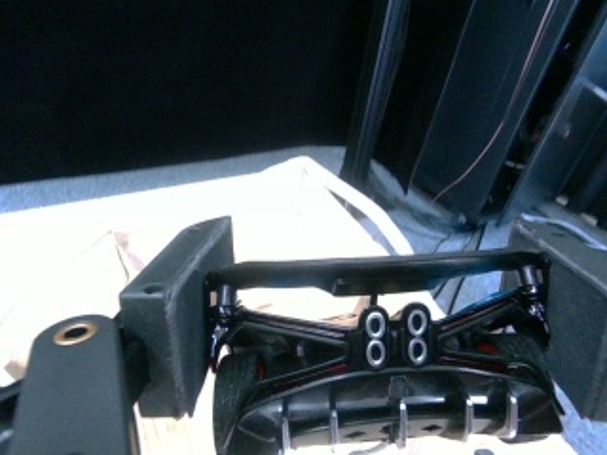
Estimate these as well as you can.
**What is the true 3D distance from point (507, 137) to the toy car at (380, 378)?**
170.4cm

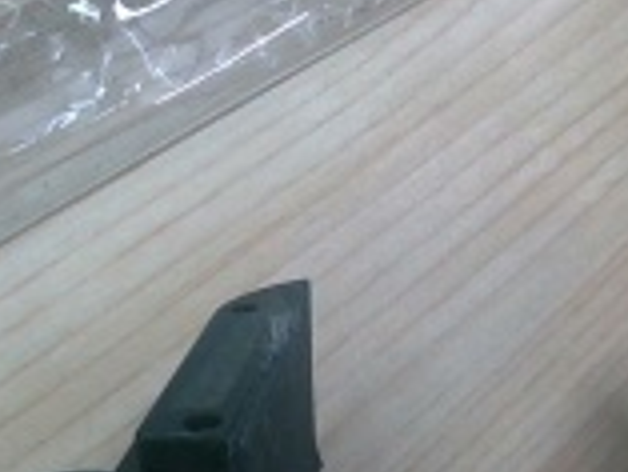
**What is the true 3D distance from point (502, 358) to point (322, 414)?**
2.5cm

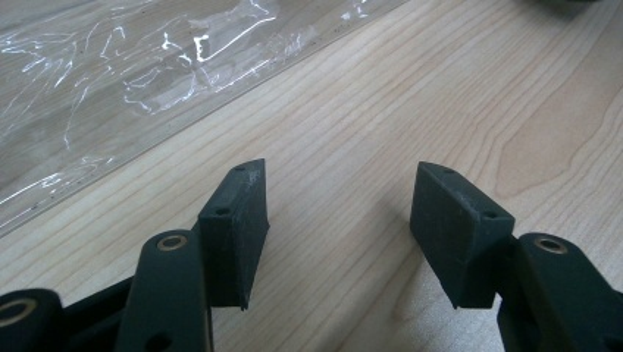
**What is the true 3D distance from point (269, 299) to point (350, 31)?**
13.1cm

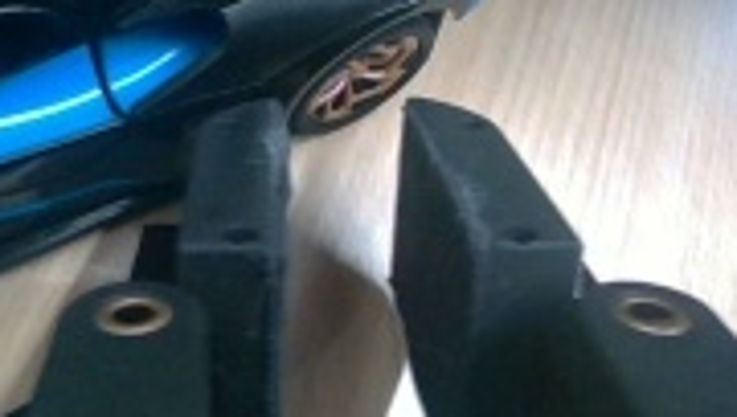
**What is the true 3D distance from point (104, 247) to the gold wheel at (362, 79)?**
3.8cm

